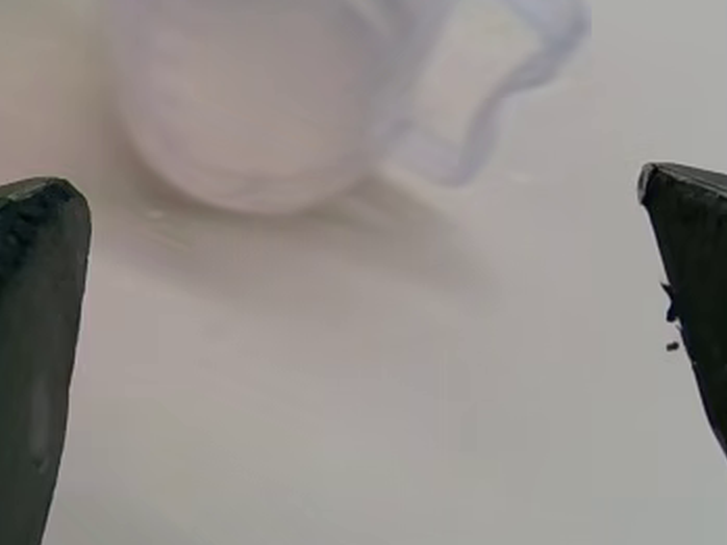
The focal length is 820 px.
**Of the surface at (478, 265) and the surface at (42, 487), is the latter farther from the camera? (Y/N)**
N

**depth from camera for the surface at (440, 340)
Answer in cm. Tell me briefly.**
Depth: 19.5 centimeters.

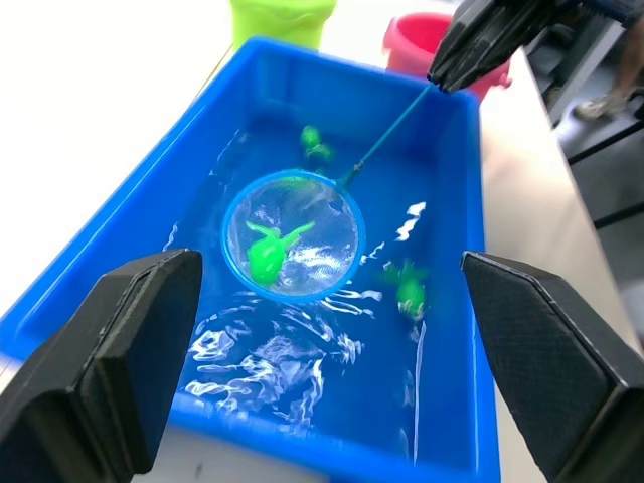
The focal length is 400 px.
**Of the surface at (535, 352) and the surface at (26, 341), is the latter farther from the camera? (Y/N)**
Y

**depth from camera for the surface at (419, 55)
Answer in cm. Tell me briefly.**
Depth: 31.9 centimeters.

